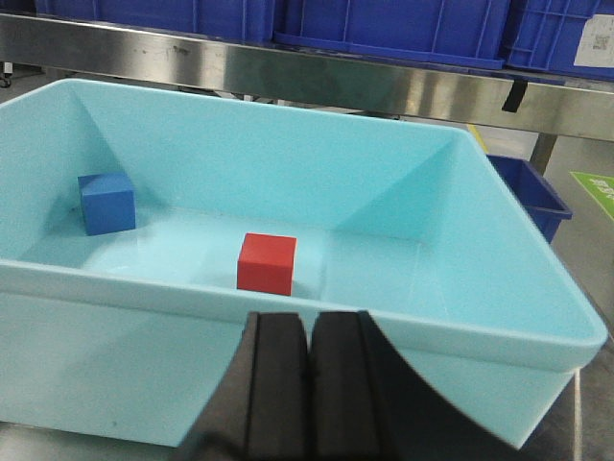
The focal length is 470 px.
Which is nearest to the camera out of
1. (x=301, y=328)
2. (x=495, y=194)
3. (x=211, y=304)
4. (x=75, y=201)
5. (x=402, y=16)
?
(x=301, y=328)

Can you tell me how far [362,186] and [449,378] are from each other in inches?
8.90

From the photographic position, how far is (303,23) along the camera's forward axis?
2.373 ft

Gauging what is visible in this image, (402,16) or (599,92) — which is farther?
(402,16)

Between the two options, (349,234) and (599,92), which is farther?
(599,92)

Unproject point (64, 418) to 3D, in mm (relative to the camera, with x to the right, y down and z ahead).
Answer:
(-108, 92, 214)

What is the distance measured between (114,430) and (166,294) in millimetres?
89

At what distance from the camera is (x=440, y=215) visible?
1.222 feet

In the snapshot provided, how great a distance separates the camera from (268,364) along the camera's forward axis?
9.1 cm

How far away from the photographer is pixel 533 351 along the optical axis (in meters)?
0.173

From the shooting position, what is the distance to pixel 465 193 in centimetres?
32.6

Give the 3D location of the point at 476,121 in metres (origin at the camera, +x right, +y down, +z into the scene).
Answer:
(0.206, -0.112, 0.580)

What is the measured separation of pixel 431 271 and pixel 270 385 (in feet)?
1.001

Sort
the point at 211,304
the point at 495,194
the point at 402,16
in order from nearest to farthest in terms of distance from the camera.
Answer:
the point at 211,304, the point at 495,194, the point at 402,16

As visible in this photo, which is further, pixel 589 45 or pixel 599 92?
pixel 589 45

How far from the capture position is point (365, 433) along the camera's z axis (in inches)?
2.88

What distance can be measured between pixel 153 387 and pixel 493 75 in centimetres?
53.1

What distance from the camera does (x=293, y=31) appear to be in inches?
28.61

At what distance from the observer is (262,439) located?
73 millimetres

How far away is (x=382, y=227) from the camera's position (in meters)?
0.409

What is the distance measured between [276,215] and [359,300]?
115 mm

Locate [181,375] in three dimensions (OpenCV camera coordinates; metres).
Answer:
(-0.051, 0.067, 0.197)

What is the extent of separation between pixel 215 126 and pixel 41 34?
1.184 ft
